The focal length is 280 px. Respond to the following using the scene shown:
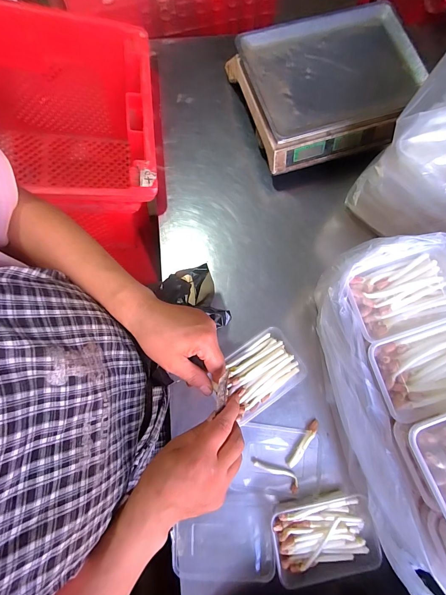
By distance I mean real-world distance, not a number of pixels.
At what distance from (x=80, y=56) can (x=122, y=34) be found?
0.120 metres

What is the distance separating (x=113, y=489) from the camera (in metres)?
0.261

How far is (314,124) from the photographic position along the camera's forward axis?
527mm

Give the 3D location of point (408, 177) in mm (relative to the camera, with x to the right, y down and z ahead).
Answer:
(283, -180, 418)

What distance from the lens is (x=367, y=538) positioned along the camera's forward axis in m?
0.431

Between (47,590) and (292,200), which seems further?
(292,200)

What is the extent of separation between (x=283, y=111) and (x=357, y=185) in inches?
7.73

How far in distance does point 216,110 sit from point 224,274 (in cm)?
39.9

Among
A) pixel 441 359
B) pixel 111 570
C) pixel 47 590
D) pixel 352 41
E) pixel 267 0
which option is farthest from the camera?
pixel 267 0

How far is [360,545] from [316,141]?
2.345 feet

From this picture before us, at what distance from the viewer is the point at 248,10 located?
1137mm

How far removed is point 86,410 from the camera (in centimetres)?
24.7

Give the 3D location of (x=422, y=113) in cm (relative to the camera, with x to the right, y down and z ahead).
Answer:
(28.9, -26.3, 40.0)

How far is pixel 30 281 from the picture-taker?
0.239m

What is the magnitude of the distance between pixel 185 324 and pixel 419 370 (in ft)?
1.090

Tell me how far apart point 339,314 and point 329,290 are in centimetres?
4.5

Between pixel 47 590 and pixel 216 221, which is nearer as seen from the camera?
pixel 47 590

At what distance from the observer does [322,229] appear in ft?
1.987

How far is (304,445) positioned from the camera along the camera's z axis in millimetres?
486

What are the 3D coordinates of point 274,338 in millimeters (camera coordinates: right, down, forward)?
(98, 78, 517)

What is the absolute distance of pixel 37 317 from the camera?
229 millimetres

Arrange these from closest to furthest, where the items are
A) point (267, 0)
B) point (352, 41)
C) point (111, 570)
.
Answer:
point (111, 570), point (352, 41), point (267, 0)
